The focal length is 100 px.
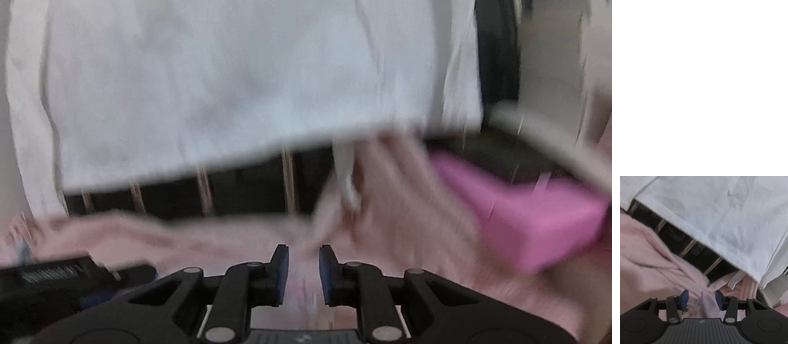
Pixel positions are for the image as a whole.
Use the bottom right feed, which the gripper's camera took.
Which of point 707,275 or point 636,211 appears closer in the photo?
point 636,211

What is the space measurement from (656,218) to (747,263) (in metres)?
0.335

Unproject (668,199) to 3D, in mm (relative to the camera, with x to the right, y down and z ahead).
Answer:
(-93, -167, 211)

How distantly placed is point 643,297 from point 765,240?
15.43 inches

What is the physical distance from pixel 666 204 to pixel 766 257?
0.371 metres

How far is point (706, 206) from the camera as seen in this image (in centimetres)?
24.4

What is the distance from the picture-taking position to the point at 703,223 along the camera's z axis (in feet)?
0.866

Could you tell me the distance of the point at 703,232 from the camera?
273 millimetres

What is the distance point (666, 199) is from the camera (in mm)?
209

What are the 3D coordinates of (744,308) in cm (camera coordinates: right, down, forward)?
(4.4, 5.1, 8.8)

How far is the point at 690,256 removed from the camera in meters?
0.371

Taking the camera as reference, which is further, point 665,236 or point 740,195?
point 665,236

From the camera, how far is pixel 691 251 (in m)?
0.363

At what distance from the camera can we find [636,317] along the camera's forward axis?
0.156 feet

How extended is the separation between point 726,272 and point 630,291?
1.204 feet

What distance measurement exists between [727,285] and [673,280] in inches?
9.00

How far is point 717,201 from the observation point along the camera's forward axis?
0.242 metres

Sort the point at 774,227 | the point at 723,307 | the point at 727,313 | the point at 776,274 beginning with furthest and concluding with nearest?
1. the point at 776,274
2. the point at 774,227
3. the point at 723,307
4. the point at 727,313

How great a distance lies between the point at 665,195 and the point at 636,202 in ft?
0.294

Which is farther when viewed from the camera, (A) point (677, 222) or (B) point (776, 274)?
(B) point (776, 274)

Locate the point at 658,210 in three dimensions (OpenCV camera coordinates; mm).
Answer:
(-121, -138, 217)

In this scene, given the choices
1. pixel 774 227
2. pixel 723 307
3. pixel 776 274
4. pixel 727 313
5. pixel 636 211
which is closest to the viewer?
pixel 727 313

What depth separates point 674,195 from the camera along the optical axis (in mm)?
209
